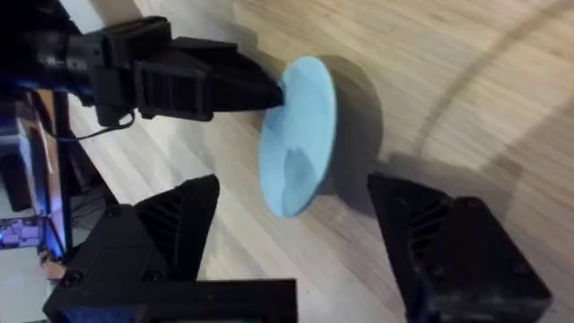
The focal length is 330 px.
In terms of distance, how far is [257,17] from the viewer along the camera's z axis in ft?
0.893

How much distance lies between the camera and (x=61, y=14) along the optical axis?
0.239 metres

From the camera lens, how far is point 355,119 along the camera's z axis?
22.9cm

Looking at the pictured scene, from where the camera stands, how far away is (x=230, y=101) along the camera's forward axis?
238 millimetres

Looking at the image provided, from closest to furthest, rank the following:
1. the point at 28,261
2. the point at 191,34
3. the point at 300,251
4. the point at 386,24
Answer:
the point at 386,24
the point at 300,251
the point at 191,34
the point at 28,261

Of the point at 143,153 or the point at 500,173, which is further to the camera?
the point at 143,153

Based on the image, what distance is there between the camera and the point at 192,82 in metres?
0.220

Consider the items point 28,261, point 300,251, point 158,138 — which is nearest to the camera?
point 300,251

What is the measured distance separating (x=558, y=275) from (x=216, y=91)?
22.6 centimetres

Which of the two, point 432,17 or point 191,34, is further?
point 191,34

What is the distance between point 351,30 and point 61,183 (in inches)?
55.20

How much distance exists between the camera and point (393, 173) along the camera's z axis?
0.717 ft

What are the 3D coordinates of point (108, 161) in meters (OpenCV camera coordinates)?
(-0.348, 0.010, 0.627)

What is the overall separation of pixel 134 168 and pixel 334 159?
41.3 centimetres

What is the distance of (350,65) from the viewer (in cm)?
22.3

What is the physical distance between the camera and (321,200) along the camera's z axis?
269mm

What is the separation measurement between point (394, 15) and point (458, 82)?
5.5 centimetres

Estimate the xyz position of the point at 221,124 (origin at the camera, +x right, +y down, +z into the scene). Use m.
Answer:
(-0.073, -0.034, 0.344)

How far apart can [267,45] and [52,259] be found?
1878 millimetres

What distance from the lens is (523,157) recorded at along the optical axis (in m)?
0.166

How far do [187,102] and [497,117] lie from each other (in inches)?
7.41

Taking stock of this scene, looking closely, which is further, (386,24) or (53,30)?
(53,30)

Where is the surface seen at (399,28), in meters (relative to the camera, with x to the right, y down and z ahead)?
(0.064, -0.076, 0.195)
